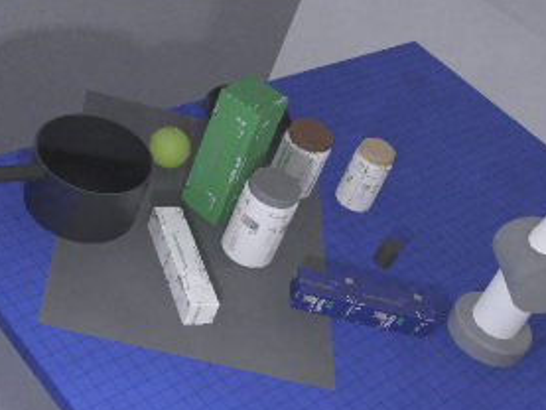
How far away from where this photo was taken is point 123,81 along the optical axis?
2111 mm

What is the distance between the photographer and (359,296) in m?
1.466

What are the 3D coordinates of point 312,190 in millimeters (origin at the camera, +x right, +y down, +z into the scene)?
(62, -24, 1674)

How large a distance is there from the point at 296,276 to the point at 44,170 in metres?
0.382

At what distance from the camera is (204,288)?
137.1 centimetres

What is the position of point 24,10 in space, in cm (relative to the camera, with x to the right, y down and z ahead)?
(-43.4, -34.0, 177.4)

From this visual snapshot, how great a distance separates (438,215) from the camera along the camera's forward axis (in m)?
1.737

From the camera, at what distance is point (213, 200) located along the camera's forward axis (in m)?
1.510

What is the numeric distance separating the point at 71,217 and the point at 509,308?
2.014 ft

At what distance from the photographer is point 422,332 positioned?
1.494m

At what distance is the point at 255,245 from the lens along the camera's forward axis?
1455mm

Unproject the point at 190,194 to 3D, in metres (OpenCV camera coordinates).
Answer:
(-0.123, -0.016, 1.532)

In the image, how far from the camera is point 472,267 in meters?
1.665

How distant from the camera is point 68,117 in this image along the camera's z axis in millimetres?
1454
